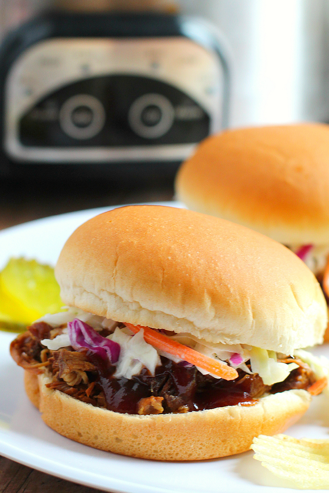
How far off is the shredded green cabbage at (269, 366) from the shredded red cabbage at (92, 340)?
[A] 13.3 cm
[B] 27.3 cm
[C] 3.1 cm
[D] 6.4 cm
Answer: D
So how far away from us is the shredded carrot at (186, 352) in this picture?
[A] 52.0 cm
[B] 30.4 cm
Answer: B
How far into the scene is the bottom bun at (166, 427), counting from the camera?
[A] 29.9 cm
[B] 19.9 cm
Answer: A
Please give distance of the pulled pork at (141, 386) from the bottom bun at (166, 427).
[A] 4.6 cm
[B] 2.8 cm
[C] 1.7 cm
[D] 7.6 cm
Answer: C
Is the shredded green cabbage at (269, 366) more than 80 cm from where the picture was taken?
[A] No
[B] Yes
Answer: A
